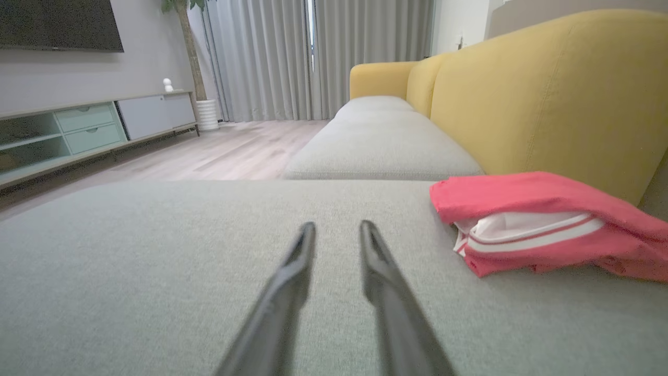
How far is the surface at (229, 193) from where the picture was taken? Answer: ~17.3 inches
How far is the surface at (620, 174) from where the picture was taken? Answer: ~20.3 inches
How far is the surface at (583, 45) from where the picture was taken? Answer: ~17.6 inches
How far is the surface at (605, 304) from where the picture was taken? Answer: ~8.3 inches
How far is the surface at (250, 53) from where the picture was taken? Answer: ~136.5 inches
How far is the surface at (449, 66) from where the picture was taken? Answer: ~46.4 inches
